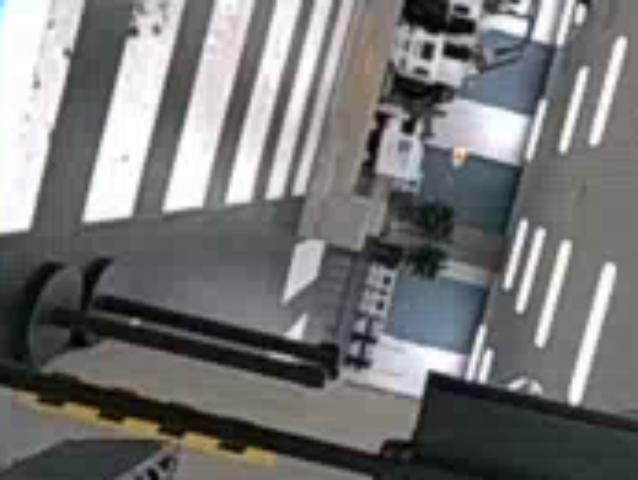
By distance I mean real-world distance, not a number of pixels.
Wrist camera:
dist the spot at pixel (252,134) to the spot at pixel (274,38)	52 centimeters
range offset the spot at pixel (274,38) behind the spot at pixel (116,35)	173 centimeters
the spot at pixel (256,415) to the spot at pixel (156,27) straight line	134 centimeters
